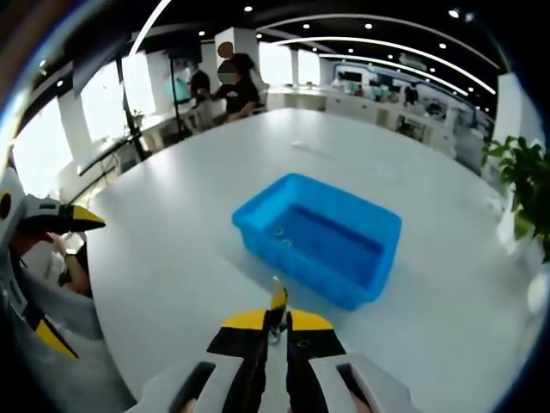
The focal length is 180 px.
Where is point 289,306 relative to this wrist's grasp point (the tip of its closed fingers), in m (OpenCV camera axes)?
(0.008, 0.028, 0.047)

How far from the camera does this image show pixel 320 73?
4.07 m

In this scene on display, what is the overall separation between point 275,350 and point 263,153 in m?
0.42

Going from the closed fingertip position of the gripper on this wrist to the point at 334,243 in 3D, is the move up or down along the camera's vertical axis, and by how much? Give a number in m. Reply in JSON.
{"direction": "up", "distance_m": 0.030}

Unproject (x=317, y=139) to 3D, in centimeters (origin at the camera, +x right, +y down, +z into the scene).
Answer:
(12.5, -24.8, 51.9)

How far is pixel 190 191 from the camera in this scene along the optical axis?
334mm

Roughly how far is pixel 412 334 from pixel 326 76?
616.5 cm

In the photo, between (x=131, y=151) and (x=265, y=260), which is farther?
(x=131, y=151)

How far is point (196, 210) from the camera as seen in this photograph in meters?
0.29

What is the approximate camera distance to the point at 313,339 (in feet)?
0.22

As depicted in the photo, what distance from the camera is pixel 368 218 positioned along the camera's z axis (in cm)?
21.2

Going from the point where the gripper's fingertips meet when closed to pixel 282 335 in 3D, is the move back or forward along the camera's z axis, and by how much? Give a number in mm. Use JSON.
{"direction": "forward", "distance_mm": 24}

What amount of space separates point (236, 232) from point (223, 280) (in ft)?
0.25

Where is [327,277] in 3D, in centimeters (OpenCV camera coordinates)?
(4.5, 5.1, 15.2)

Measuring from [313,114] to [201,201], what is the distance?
818 millimetres

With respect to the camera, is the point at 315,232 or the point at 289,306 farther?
the point at 315,232

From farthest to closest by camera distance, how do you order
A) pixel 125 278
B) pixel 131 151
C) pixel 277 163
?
pixel 131 151 → pixel 277 163 → pixel 125 278

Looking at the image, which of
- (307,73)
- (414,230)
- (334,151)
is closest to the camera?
(414,230)

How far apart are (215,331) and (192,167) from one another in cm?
39.5

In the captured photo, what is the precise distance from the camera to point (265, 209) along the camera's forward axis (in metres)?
0.24

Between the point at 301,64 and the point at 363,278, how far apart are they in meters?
5.72

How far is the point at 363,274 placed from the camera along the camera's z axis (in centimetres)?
19.1

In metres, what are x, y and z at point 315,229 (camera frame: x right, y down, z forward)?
(0.053, 0.013, 0.245)

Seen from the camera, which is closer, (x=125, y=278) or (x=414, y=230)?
(x=125, y=278)

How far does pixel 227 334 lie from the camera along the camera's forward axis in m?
0.07

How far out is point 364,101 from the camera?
5.802 feet

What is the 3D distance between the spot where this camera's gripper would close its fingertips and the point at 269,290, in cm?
6.4
